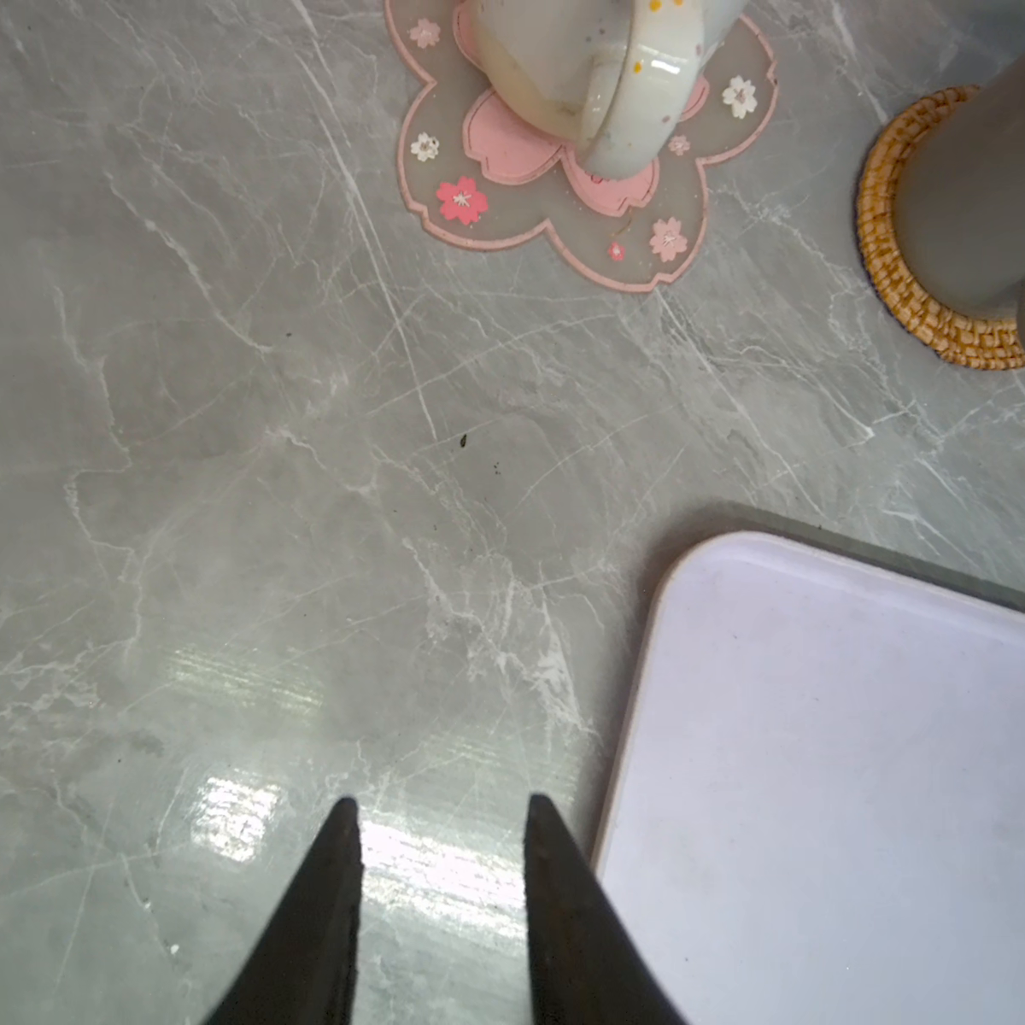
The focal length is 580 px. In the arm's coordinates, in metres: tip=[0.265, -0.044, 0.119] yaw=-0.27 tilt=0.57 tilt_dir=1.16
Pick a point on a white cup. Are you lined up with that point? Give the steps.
White cup: pixel (592, 66)
Going straight down, the gripper lands at: (409, 689)
Offset right in the image ≈ 0.050 m
Offset up in the image ≈ 0.177 m
Image right, in the arm's axes = (cos(yaw), sin(yaw)) = (cos(-0.27), sin(-0.27)) = (0.964, -0.267)
Image up, in the arm's axes = (-sin(yaw), cos(yaw)) = (0.267, 0.964)
Move = offset right × image right + offset up × image up = 0.050 × (0.964, -0.267) + 0.177 × (0.267, 0.964) = (0.095, 0.157) m
Goal = tip + move = (0.265, -0.044) + (0.095, 0.157) = (0.360, 0.113) m
Distance to move = √(0.095² + 0.157²) = 0.184 m
Lined up (within 0.02 m)? 0.184 ≥ 0.02, so no
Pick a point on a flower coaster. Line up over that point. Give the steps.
Flower coaster: pixel (494, 183)
Going straight down, the gripper lands at: (409, 689)
Offset right in the image ≈ 0.032 m
Offset up in the image ≈ 0.175 m
Image right, in the arm's axes = (cos(yaw), sin(yaw)) = (cos(-0.27), sin(-0.27)) = (0.964, -0.267)
Image up, in the arm's axes = (-sin(yaw), cos(yaw)) = (0.267, 0.964)
Move = offset right × image right + offset up × image up = 0.032 × (0.964, -0.267) + 0.175 × (0.267, 0.964) = (0.078, 0.160) m
Goal = tip + move = (0.265, -0.044) + (0.078, 0.160) = (0.343, 0.116) m
Distance to move = √(0.078² + 0.160²) = 0.178 m
Lined up before moving (within 0.02 m)? 0.178 ≥ 0.02, so no
